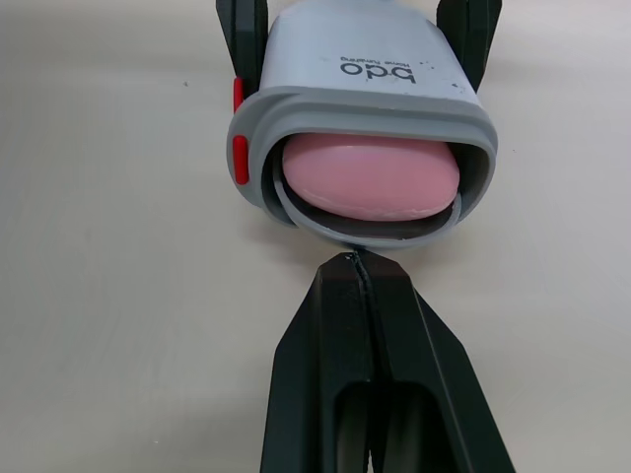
How much is the width of the pink soap bar?
Looks like 0.022 metres.
How long is the pink soap bar, measured along its longest visible side?
Roughly 0.048 metres at its longest.
